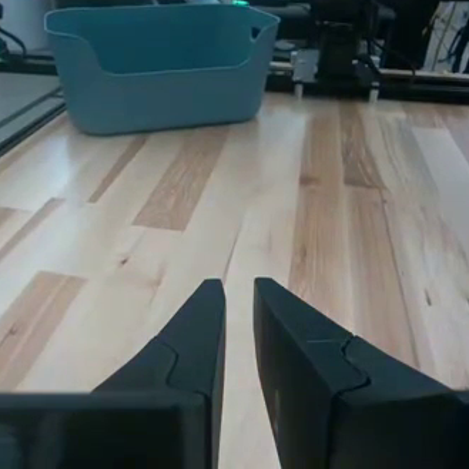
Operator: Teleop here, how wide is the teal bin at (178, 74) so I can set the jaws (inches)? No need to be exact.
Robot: Roughly 10 inches.
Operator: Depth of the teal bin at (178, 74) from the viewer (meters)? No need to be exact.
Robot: Close to 0.52 meters.
